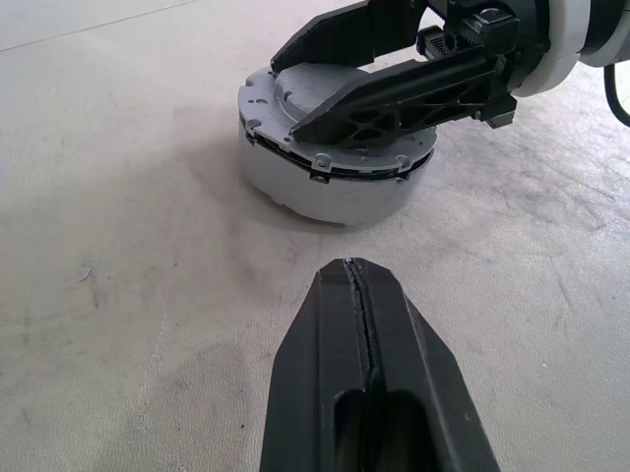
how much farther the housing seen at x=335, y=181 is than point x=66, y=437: 1.7 in.
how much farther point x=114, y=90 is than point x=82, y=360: 3.6 in.
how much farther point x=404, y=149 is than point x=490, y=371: 0.9 in.
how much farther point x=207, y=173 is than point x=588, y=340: 1.2 in.
